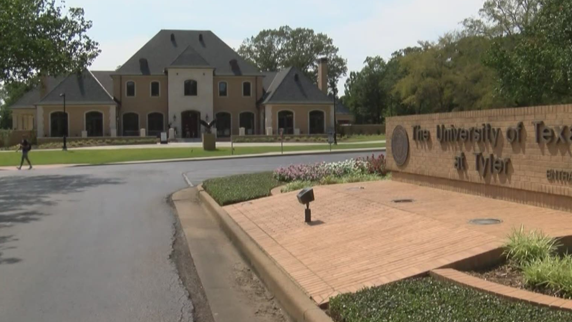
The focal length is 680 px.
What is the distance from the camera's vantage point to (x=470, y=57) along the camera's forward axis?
188ft

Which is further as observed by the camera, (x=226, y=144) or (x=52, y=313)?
(x=226, y=144)

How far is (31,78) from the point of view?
30.6 m

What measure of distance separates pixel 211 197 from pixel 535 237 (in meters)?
11.1

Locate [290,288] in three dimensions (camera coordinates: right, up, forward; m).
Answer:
(0.05, -1.40, 7.43)

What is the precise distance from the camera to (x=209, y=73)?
69.3m

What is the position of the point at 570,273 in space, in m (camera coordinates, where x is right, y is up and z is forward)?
(2.58, -1.03, 6.06)

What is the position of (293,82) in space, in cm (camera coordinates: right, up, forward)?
(80, 832, 7221)

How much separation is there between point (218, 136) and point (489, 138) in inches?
2392

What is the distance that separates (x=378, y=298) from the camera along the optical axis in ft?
20.5

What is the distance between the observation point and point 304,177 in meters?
18.7

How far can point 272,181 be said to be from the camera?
19093 millimetres

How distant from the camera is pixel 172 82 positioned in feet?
227

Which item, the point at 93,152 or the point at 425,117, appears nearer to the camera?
the point at 425,117

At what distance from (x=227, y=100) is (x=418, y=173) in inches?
2291

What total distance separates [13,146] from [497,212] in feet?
199

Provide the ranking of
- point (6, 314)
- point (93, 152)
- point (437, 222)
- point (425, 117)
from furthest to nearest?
point (93, 152) → point (425, 117) → point (437, 222) → point (6, 314)

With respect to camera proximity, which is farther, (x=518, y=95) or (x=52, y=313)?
(x=518, y=95)

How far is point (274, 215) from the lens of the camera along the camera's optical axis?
12.8 metres

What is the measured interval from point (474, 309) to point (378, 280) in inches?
63.5

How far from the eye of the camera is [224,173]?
28014 mm

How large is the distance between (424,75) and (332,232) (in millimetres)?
54193

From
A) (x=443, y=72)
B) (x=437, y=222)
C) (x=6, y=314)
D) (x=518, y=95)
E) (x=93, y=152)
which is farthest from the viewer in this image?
(x=443, y=72)
